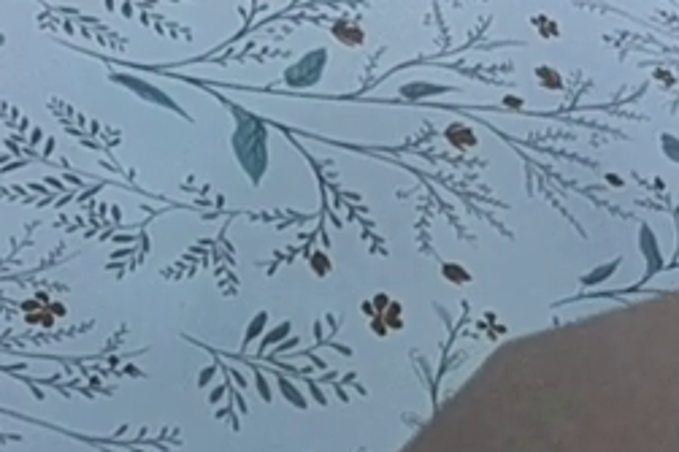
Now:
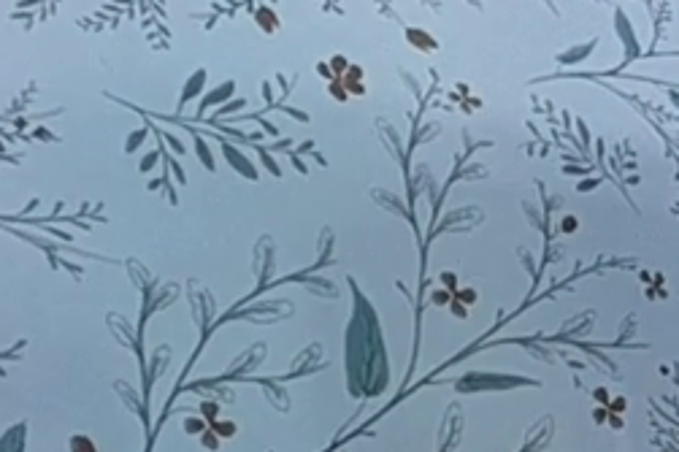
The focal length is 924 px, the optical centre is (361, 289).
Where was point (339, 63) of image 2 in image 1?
[381, 301]
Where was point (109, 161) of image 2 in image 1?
[184, 393]
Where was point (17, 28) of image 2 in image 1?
[111, 276]
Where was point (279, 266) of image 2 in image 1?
out of view
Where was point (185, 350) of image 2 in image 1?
out of view
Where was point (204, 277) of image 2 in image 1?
out of view
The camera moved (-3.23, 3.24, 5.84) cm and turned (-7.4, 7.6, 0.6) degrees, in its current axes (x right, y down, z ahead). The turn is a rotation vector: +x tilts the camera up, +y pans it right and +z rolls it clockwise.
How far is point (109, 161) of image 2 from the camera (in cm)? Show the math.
In image 1: (184, 393)
Lens distortion: too large to triangulate
Estimated depth ≈ 24.7 cm
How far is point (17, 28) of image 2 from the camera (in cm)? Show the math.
In image 1: (111, 276)
Lens distortion: too large to triangulate
Estimated depth ≈ 25.2 cm
